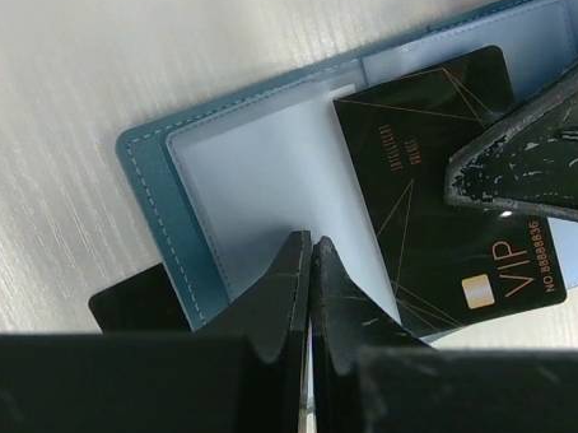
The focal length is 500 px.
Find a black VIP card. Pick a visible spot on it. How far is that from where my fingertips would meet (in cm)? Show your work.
Where the fingertips would meet: pixel (308, 249), depth ≈ 14.9 cm
Black VIP card: pixel (465, 266), depth ≈ 16.1 cm
Ahead = object depth - fingertip depth = 16.1 - 14.9 = 1.2 cm
Right of the fingertips ≈ 5.1 cm
Down from the fingertips ≈ 0.7 cm
Total distance = √(ahead² + right² + down²) = √(1.2² + 5.1² + 0.7²) = 5.3 cm
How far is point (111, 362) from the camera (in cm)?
3.3
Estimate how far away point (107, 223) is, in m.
0.138
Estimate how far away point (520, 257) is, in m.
0.159
